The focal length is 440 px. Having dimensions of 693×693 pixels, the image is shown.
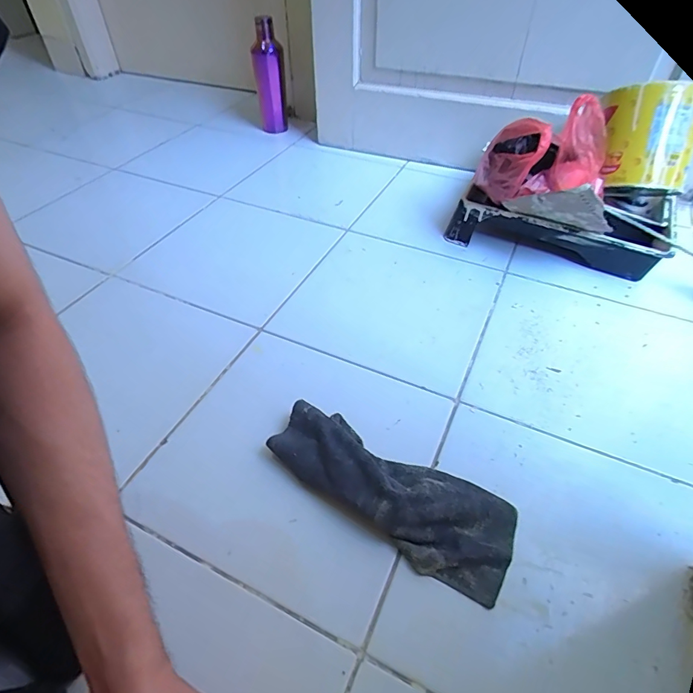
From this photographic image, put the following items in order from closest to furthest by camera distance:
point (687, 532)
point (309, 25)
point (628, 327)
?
1. point (687, 532)
2. point (628, 327)
3. point (309, 25)

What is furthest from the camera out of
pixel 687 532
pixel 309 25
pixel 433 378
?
pixel 309 25

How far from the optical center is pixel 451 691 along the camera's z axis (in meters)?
0.361

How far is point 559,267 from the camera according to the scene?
0.751 m

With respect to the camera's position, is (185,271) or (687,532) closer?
(687,532)

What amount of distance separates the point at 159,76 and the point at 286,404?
1321mm

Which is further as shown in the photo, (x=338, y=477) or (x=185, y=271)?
(x=185, y=271)

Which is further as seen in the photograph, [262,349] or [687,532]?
[262,349]

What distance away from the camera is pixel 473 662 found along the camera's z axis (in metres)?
0.375

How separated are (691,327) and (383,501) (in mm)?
556

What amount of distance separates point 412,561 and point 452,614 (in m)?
0.055

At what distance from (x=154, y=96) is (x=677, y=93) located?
1376 mm

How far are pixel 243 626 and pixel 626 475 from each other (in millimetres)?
430

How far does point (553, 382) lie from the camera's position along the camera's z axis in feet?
1.922

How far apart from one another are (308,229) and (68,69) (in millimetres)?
1195

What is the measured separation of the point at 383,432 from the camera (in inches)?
21.16

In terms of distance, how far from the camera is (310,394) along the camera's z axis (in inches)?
22.96

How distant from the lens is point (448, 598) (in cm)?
40.8

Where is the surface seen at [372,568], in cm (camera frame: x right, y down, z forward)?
(2.5, 21.5, 42.5)

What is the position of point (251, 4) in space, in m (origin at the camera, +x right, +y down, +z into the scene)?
(-0.242, -0.872, 1.121)

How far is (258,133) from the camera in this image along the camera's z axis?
1.174 m

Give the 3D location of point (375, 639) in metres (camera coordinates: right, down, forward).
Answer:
(0.025, 0.258, 0.387)

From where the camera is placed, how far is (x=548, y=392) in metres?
0.574
